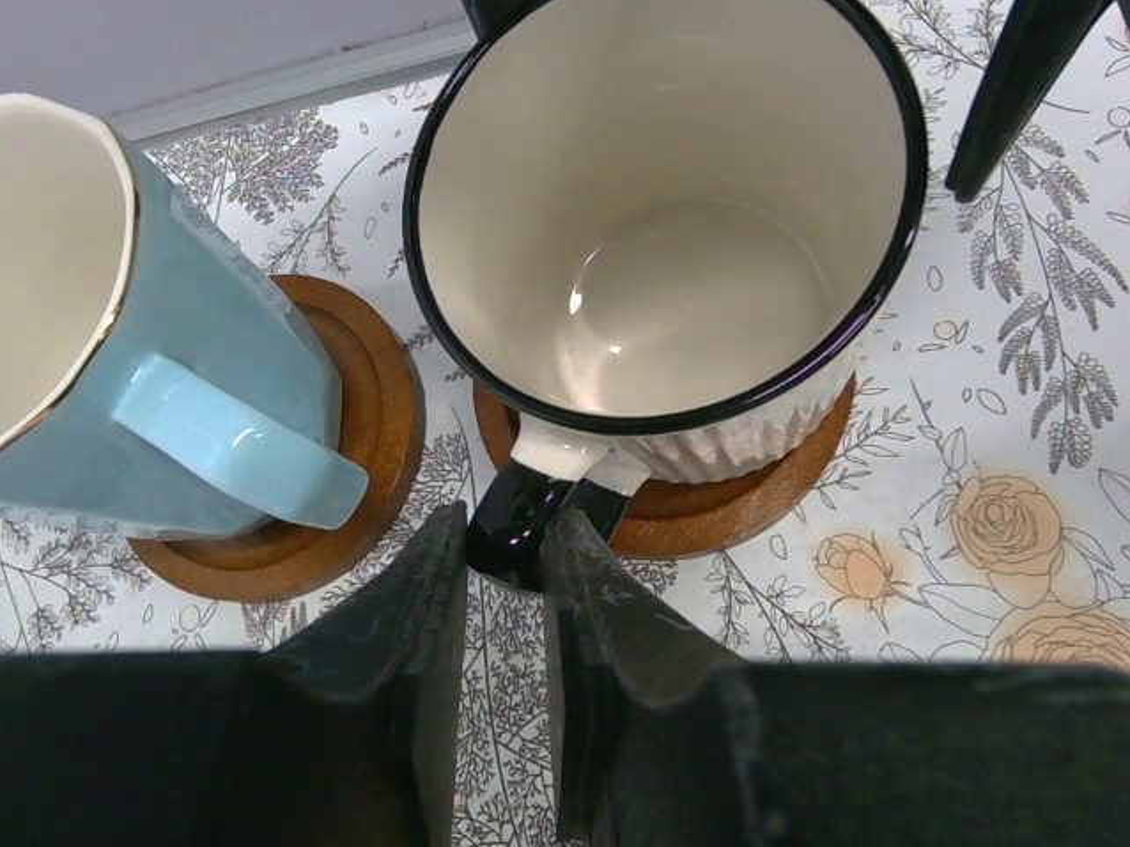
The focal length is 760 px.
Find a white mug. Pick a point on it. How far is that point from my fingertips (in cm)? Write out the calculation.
Where the fingertips would meet: pixel (514, 526), depth ≈ 14.9 cm
White mug: pixel (670, 172), depth ≈ 18.8 cm
Ahead = object depth - fingertip depth = 18.8 - 14.9 = 3.9 cm
Right of the fingertips ≈ 3.8 cm
Down from the fingertips ≈ -8.2 cm
Distance = √(ahead² + right² + down²) = √(3.9² + 3.8² + (-8.2)²) = 9.8 cm
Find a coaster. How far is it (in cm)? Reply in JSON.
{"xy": [280, 562], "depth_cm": 23.1}
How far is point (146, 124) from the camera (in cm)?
33.9
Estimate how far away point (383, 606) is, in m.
0.090
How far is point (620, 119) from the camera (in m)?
0.171
